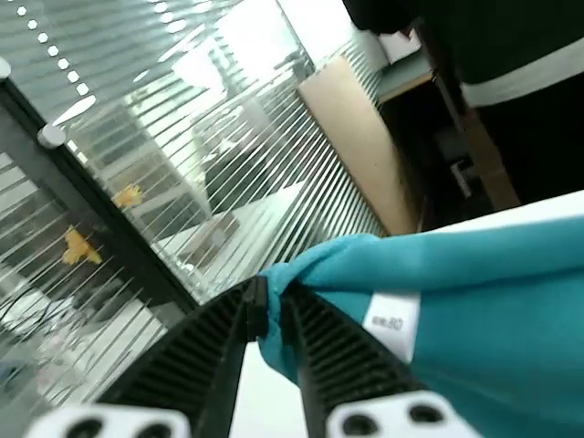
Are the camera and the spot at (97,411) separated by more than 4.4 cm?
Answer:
Yep.
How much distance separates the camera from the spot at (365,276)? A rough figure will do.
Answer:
13 cm.
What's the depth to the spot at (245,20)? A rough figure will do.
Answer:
122 cm.
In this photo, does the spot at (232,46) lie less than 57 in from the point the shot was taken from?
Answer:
Yep.
